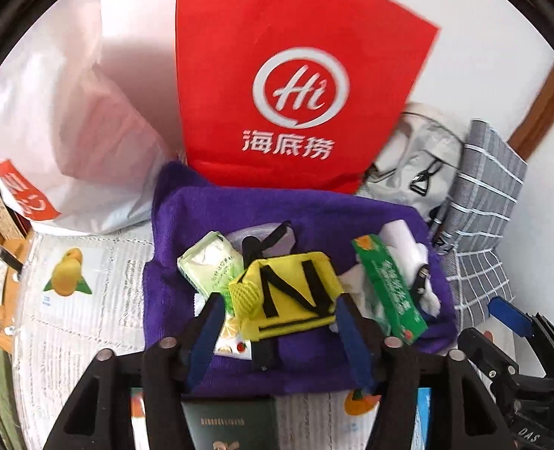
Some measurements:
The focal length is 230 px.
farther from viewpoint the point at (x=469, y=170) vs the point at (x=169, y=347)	The point at (x=469, y=170)
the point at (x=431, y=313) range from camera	22.1 centimetres
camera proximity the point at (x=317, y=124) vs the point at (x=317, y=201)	The point at (x=317, y=124)
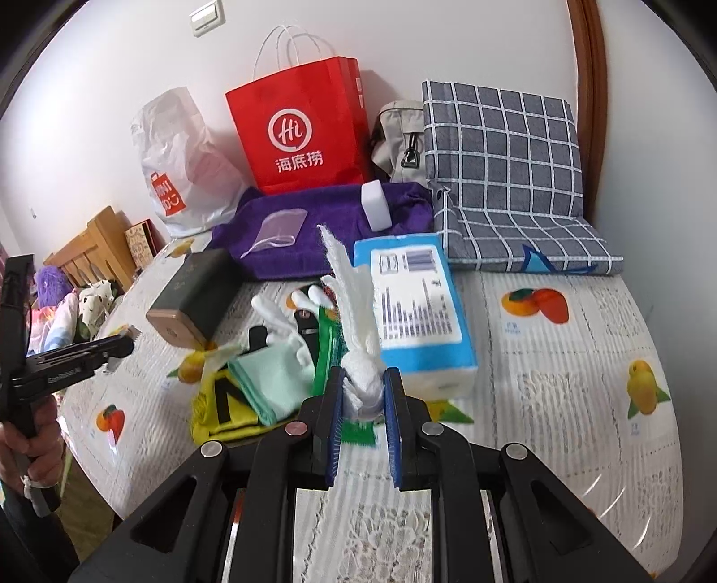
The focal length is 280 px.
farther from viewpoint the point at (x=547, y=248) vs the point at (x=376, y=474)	The point at (x=547, y=248)
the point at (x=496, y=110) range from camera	30.9 centimetres
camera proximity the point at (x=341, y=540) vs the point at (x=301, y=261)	The point at (x=341, y=540)
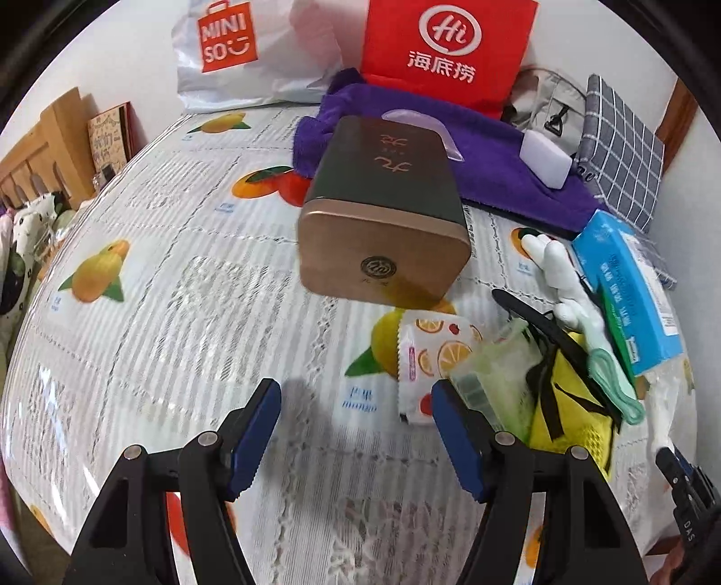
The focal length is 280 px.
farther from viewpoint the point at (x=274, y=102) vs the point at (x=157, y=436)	The point at (x=274, y=102)
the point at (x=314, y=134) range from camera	18.5 centimetres
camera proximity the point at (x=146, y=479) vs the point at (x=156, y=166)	The point at (x=146, y=479)
